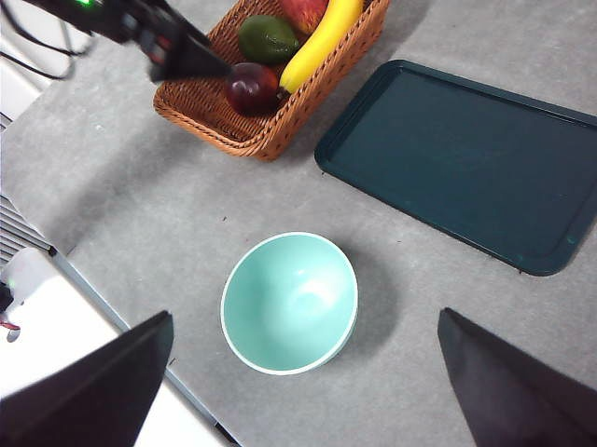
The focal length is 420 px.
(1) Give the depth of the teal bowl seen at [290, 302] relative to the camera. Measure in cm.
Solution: That's 40.1 cm.
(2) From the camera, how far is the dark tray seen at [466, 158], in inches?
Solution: The camera is 16.1 in from the dark tray seen at [466, 158].
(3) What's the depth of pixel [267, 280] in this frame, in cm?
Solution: Close to 39.6 cm.
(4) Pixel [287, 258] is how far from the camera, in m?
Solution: About 0.396 m.
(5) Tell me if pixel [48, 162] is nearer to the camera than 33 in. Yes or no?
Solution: yes
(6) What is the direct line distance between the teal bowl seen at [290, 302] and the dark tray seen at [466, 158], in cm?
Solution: Just about 21.9 cm.
